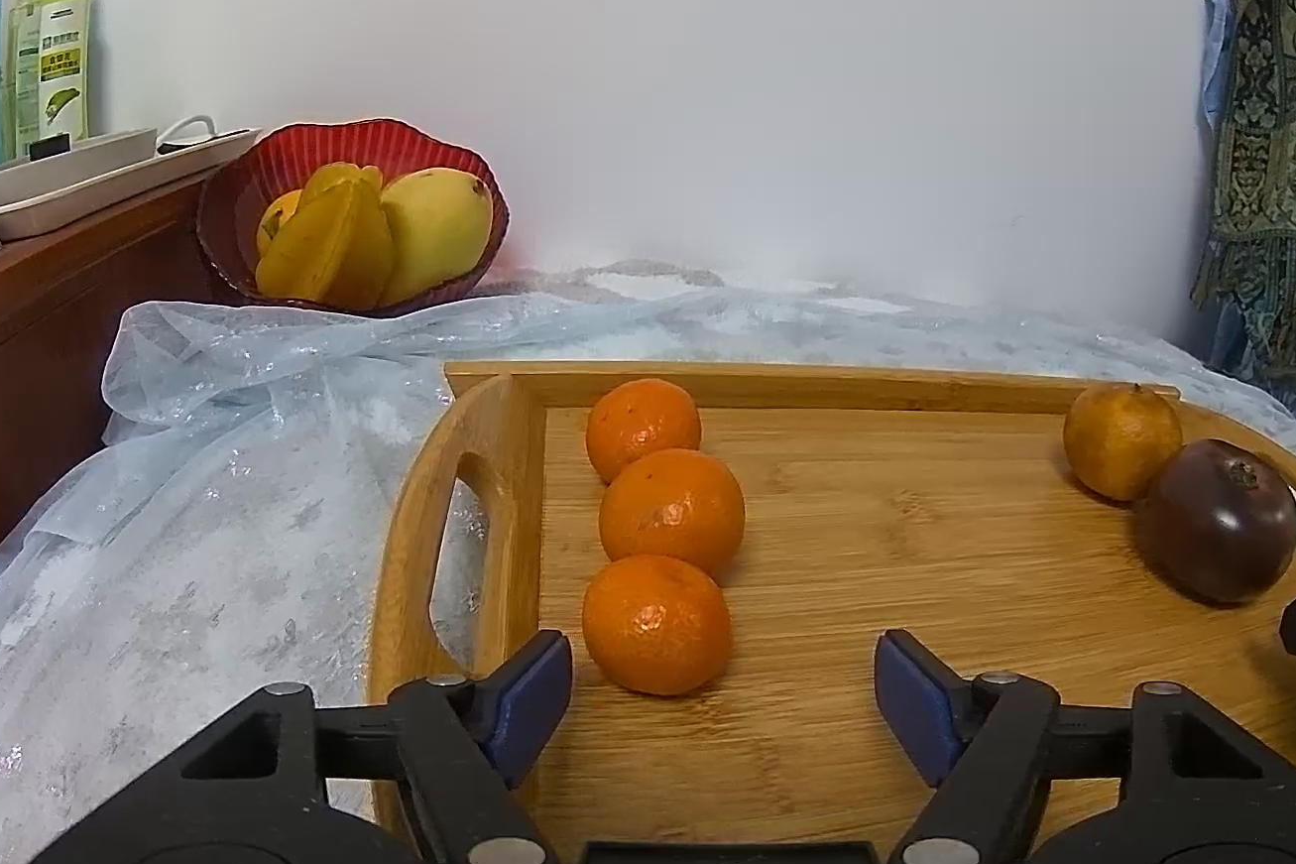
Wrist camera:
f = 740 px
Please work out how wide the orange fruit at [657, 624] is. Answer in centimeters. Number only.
4
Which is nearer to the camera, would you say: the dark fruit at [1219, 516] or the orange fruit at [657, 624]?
orange fruit
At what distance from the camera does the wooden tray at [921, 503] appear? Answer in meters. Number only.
0.27
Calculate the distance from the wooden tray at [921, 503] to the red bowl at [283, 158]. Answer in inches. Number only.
20
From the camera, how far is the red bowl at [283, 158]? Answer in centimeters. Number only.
44
